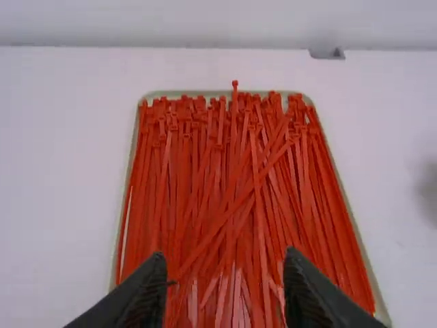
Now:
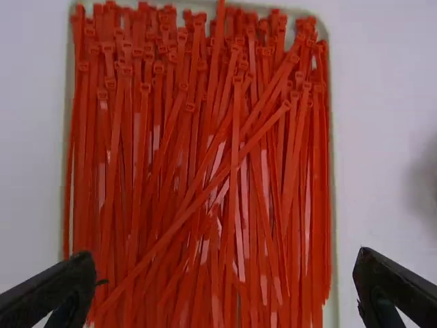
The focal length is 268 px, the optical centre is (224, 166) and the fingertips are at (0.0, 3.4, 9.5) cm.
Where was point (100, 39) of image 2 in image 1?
[155, 117]
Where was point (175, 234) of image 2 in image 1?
[212, 240]
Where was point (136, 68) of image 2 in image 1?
[180, 128]
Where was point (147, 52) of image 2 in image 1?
[187, 117]
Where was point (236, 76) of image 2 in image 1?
[250, 125]
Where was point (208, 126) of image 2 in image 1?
[233, 158]
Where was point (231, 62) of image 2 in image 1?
[245, 118]
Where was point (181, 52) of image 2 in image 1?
[210, 116]
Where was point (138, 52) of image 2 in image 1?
[181, 119]
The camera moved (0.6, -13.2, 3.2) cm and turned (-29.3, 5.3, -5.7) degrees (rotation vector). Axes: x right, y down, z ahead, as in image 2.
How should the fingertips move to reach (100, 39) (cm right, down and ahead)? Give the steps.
Same point in image 1: (155, 117)
Lens distortion: small
With the camera's turn undone = (155, 117) rotated by (29.3, -5.3, 5.7) degrees = (118, -73)
Shift in y = -73 - 39 = -112 px
Pixels from centre = -73 - 166 = -239 px
Depth = (focal length * move down - pixels from centre * move ahead) / shift = (268 * (-13.2) - (-239) * 3.2) / (-112) = (-3537.6 - (-764.8)) / (-112) = -2772.8 / (-112) = 24.8 cm
Right of the camera ~ -11.7 cm
Down from the camera ~ -11.9 cm
From the fingertips = (right, down, depth) - fingertips = (-11.7, -11.9, 24.8) - (0.0, 3.4, 9.5) = (-11.7, -15.3, 15.3) cm
If I closed now, would that point be between the fingertips? no
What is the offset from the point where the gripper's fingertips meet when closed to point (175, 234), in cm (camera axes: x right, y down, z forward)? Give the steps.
Same point in image 1: (212, 240)
Lens distortion: small
With the camera's turn undone = (212, 240) rotated by (29.3, -5.3, 5.7) degrees = (186, 97)
Shift in y = 97 - 234 = -137 px
Pixels from centre = 97 - 166 = -69 px
Depth = (focal length * move down - pixels from centre * move ahead) / shift = (268 * (-13.2) - (-69) * 3.2) / (-137) = (-3537.6 - (-220.8)) / (-137) = -3316.8 / (-137) = 24.2 cm
Right of the camera = (x - centre x) * depth / focal length = (175 - 224) * 24.2 / 268 = -4.4 cm
Down from the camera = (y - centre y) * depth / focal length = (234 - 166) * 24.2 / 268 = 6.1 cm
From the fingertips = (right, down, depth) - fingertips = (-4.4, 6.1, 24.2) - (0.0, 3.4, 9.5) = (-4.4, 2.7, 14.7) cm
If I closed now, would that point be between the fingertips? no
